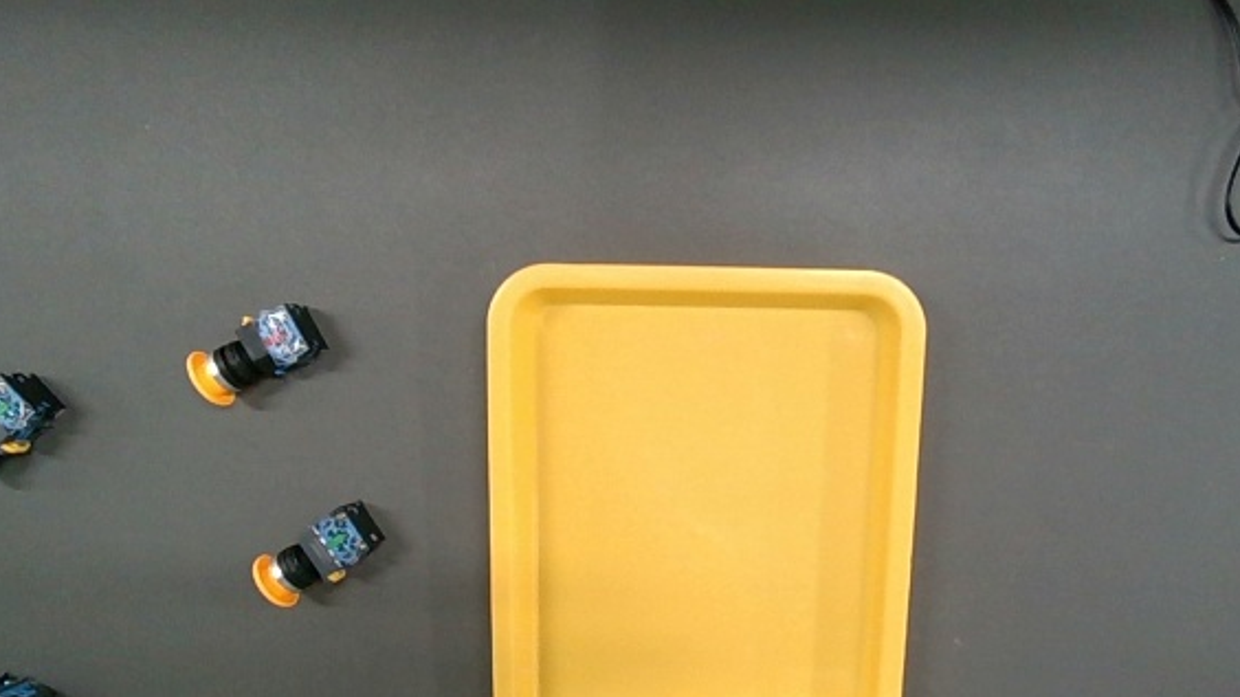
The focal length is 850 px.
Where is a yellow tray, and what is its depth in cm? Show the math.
Position in the image: (702, 522)
Opposite edges: (489, 521), (913, 531)
Span in the image = √((913 − 489)² + (531 − 521)²) = 424 px
Real span ≈ 26.6 cm
Distance from the camera = focal length × real span ÷ span in the image = 850 × 26.6 ÷ 424 = 53.3 cm
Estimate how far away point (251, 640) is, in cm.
59.4
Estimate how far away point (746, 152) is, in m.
0.524
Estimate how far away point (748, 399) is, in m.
0.546
